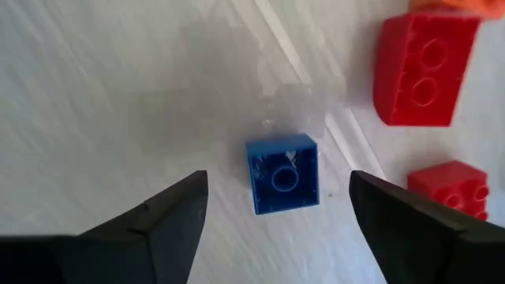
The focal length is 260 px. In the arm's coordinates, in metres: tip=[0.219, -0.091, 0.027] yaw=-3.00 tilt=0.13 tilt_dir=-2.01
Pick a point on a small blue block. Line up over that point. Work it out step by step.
Small blue block: pixel (282, 175)
Spot straight below the gripper: (272, 174)
Gap right in the image ≈ 0.005 m
Gap up in the image ≈ -0.001 m
Image right, in the arm's axes = (cos(yaw), sin(yaw)) = (cos(-3.00), sin(-3.00)) = (-0.990, -0.141)
Image up, in the arm's axes = (-sin(yaw), cos(yaw)) = (0.141, -0.990)
Move = gap right * image right + gap up * image up = 0.005 * (-0.990, -0.141) + (-0.001) * (0.141, -0.990) = (-0.005, 0.000) m
New position = tip + move = (0.219, -0.091) + (-0.005, 0.000) = (0.214, -0.091) m
Length of the move = sqrt((-0.005)^2 + 0.000^2) = 0.005 m
Lined up already (within 0.02 m)? 0.005 < 0.02, so yes
